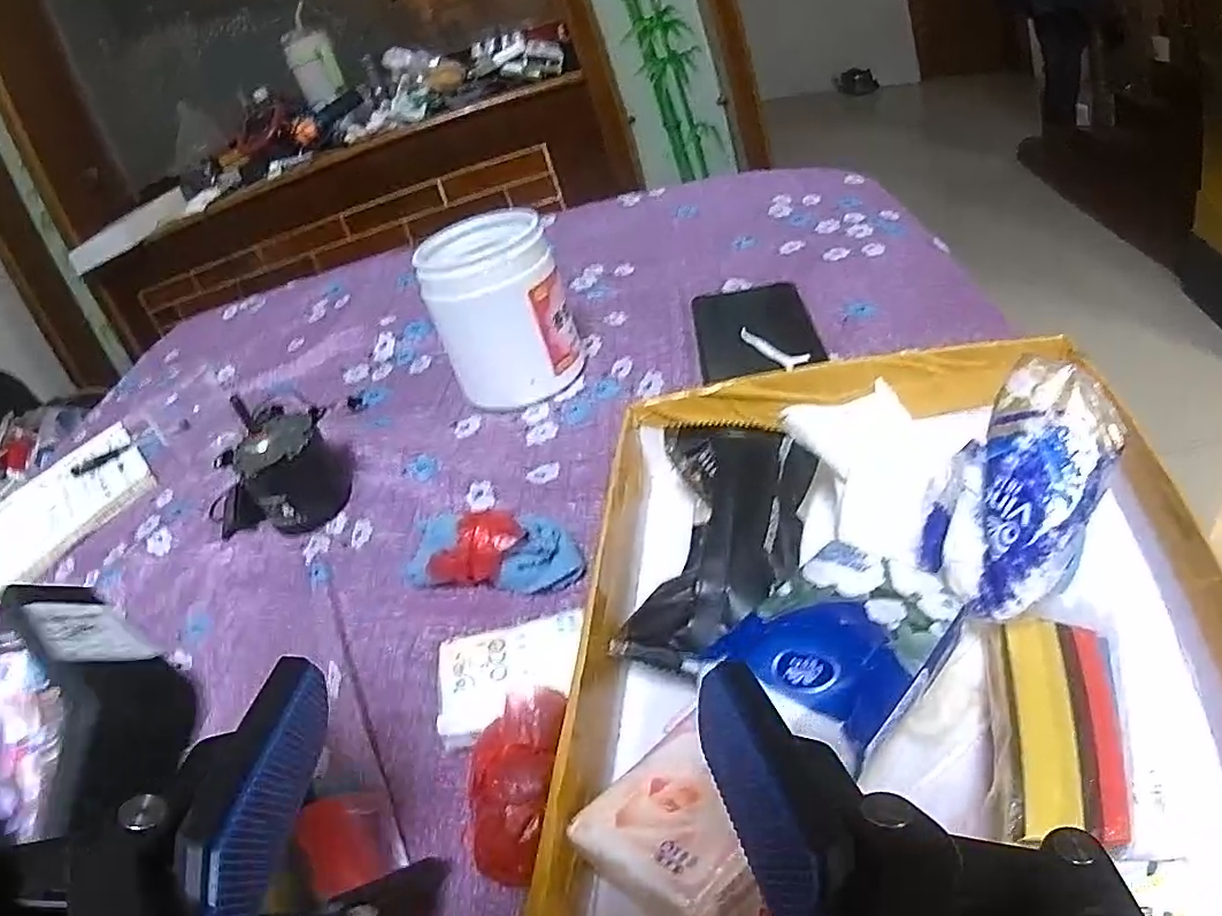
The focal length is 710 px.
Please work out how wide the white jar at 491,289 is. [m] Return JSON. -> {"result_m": 0.082}
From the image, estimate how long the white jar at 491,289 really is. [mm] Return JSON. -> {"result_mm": 127}
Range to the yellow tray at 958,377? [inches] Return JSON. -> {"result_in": 11.1}
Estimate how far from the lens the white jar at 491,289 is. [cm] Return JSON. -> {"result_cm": 39.7}
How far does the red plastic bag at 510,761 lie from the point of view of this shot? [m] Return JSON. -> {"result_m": 0.210}
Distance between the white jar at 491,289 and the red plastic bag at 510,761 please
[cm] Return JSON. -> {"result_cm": 27.3}
